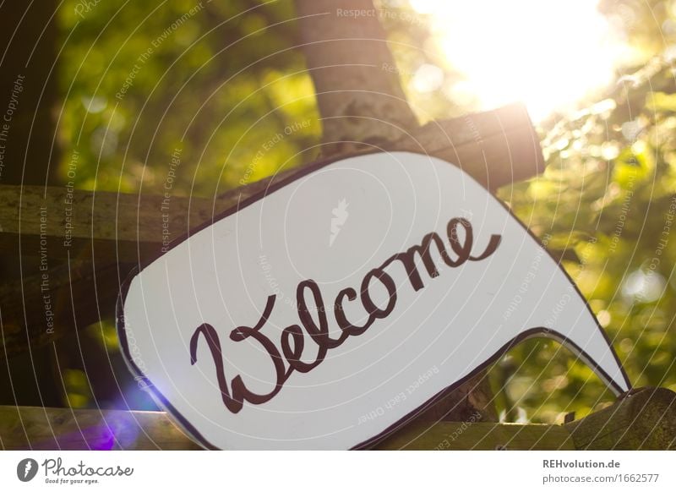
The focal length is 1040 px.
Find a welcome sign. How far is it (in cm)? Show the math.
Location: (346, 304)
Opposite edges: (122, 347), (558, 266)
Apparent span = sqrt((558 - 122)^2 + (347 - 266)^2) = 443 px
True span ≈ 33.0 cm
Distance = focal length * true span / apparent span = 1040 * 33.0 / 443 = 77.5 cm
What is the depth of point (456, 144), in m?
0.833
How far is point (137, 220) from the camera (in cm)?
77.4
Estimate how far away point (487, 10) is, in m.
0.967
